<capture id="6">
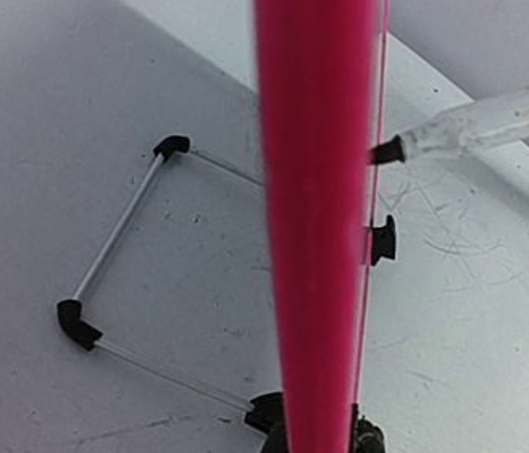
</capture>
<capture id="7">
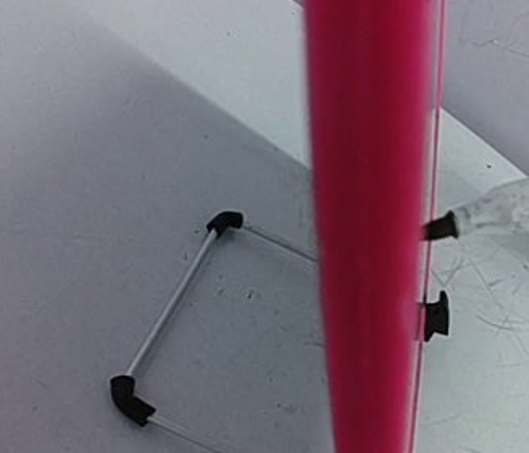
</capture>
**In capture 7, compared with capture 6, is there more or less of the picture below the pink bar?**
Less

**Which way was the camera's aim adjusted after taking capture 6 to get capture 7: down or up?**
Up

